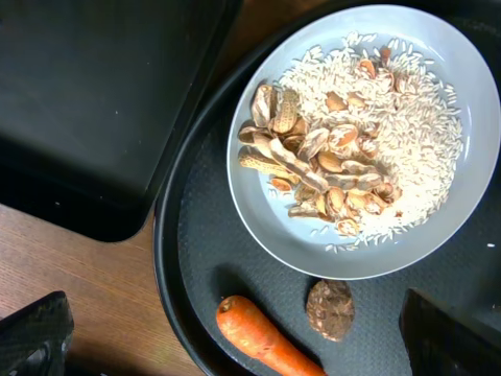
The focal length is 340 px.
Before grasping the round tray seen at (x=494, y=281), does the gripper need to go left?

no

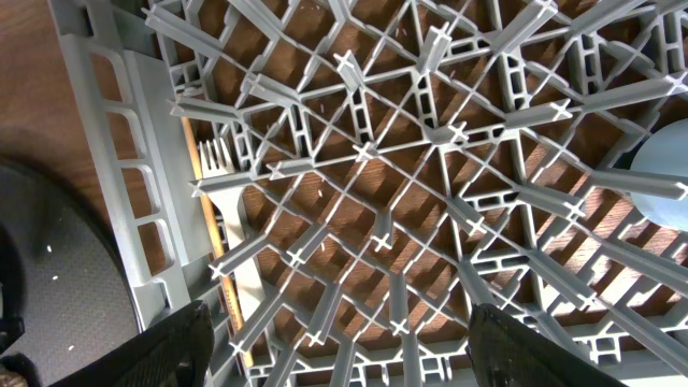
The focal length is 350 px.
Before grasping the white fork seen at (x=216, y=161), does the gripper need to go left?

yes

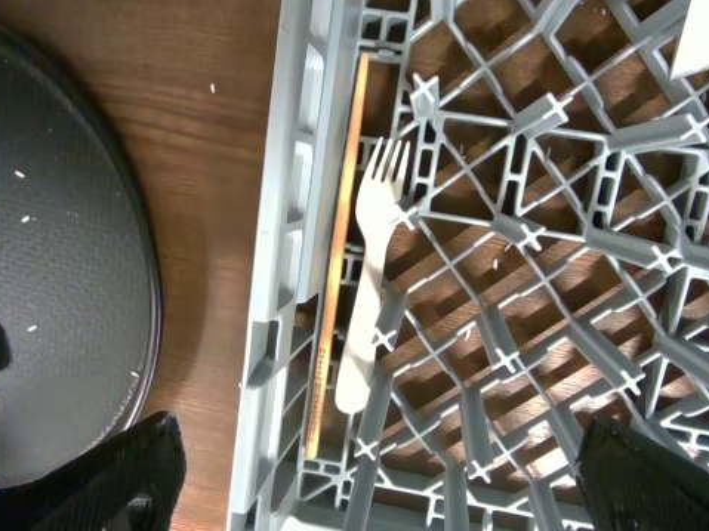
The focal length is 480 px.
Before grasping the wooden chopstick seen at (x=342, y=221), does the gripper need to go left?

yes

